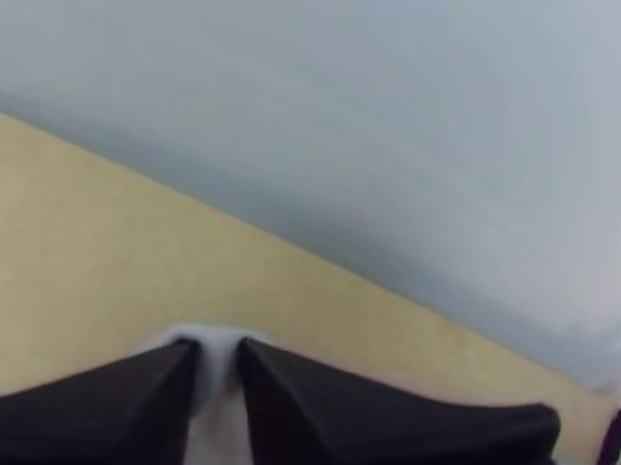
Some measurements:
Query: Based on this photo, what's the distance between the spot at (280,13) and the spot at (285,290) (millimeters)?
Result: Around 183 mm, point to point.
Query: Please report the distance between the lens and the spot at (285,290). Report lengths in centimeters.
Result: 30.4 cm, roughly.
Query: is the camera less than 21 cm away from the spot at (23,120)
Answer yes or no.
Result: No
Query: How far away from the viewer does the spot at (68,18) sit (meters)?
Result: 0.207 m or so.
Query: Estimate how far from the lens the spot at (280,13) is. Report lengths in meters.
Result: Roughly 0.217 m from the viewpoint.
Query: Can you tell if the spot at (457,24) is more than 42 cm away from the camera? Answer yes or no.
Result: No
